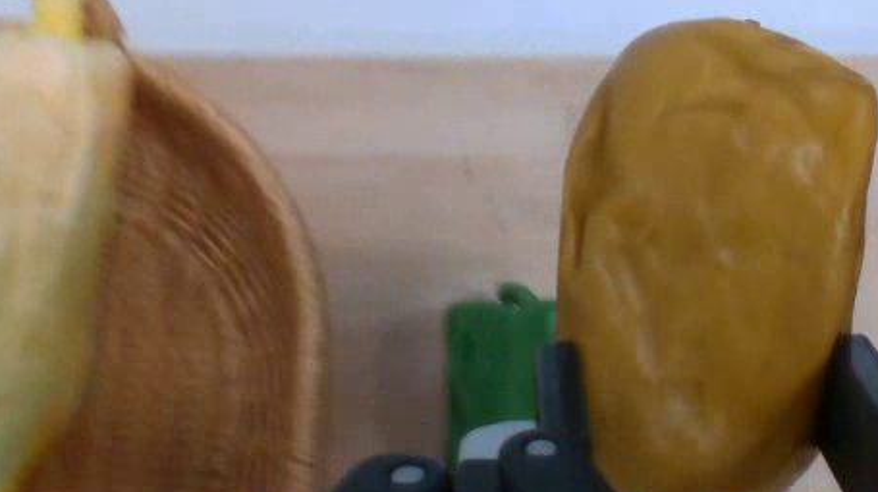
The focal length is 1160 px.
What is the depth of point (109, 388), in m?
0.446
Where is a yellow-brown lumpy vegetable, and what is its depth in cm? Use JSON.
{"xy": [720, 155], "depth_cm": 18.7}
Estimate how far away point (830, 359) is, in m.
0.193
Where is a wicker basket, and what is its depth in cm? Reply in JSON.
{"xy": [180, 477], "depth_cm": 43.2}
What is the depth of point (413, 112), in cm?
47.9
